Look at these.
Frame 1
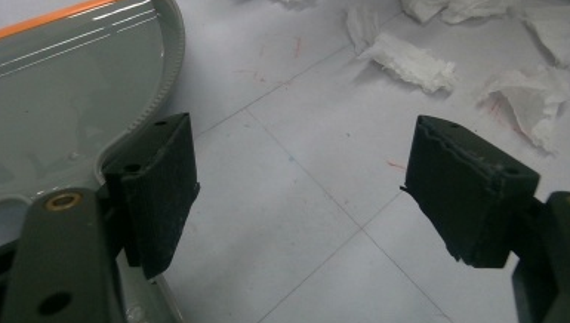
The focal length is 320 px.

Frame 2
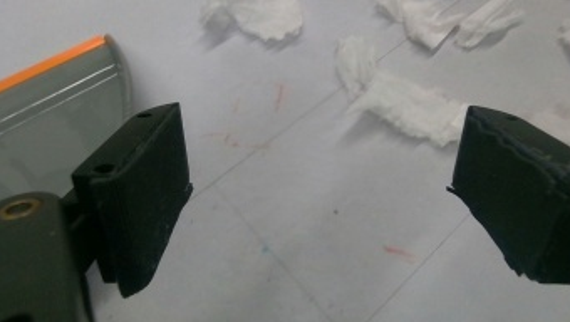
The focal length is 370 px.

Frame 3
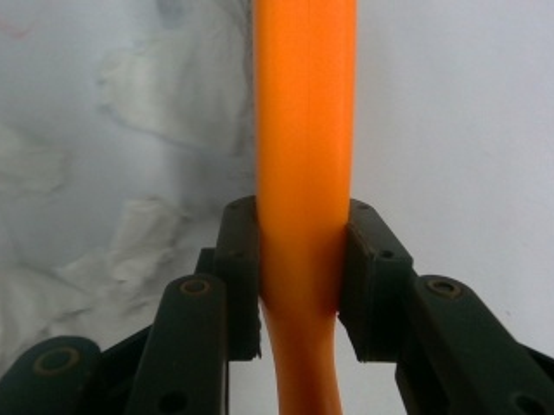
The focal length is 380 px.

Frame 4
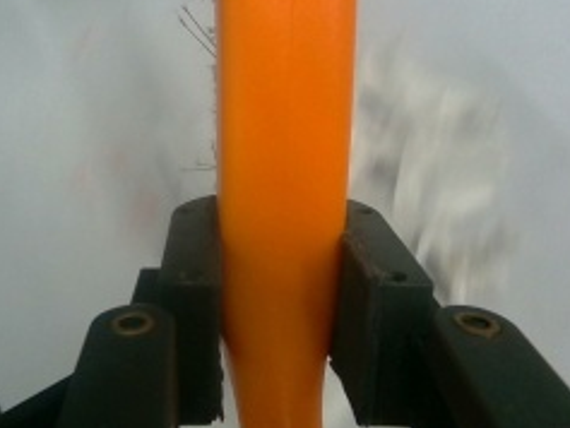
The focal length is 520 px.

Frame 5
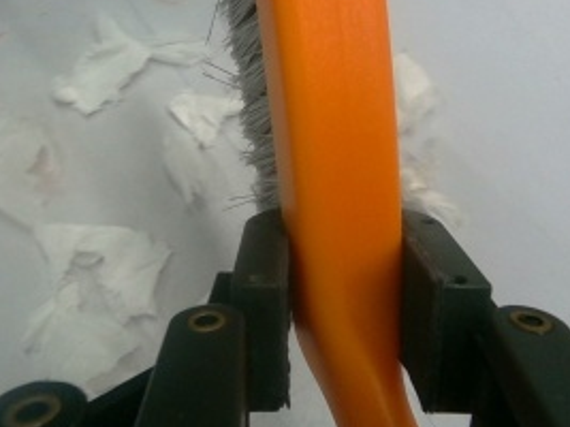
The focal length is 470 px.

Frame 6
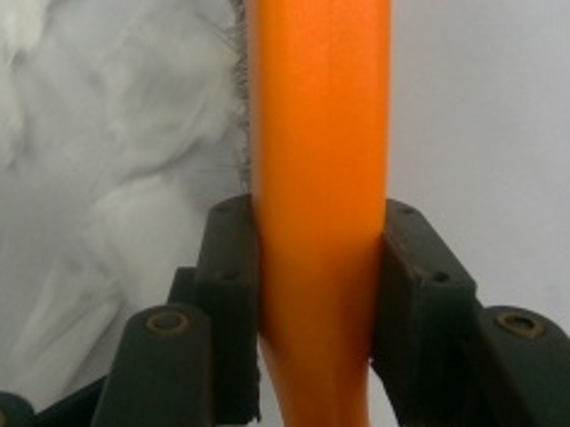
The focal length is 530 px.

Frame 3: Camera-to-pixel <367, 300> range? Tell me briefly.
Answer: About 7.8 centimeters.
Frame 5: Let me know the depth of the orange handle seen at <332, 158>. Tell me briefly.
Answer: Looks like 8.5 centimeters.
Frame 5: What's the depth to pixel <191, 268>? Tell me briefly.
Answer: Depth: 21.8 centimeters.
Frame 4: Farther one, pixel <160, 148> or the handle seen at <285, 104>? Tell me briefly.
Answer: It would be pixel <160, 148>.
